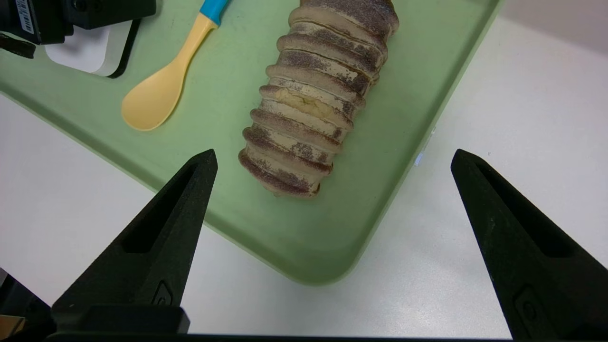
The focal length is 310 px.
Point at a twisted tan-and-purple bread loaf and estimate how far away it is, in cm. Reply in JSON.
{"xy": [324, 71], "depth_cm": 18.5}
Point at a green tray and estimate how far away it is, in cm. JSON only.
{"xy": [307, 235], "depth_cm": 22.3}
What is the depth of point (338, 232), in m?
0.219
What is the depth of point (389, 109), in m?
0.216
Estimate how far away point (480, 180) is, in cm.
9.5
